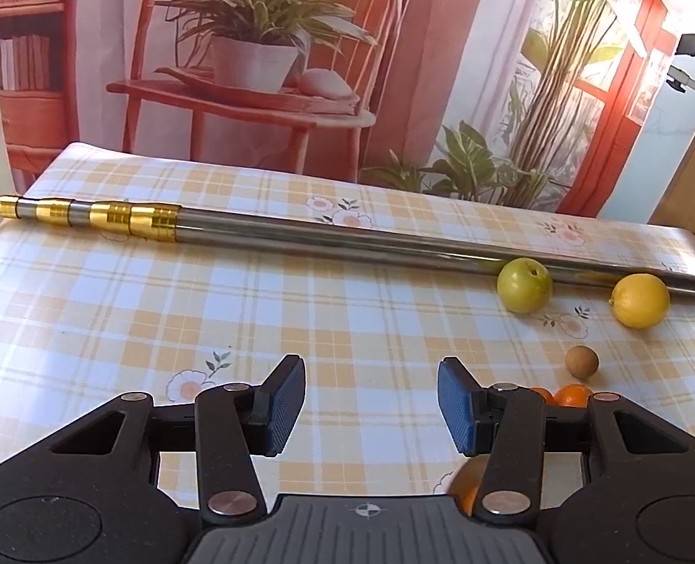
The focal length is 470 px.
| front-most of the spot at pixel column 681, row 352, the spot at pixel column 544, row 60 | The spot at pixel column 681, row 352 |
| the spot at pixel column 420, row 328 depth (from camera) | 0.352 m |
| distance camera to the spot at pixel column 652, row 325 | 0.379 m |
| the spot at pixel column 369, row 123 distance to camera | 0.755 m |
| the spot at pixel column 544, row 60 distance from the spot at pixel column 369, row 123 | 0.319 m |
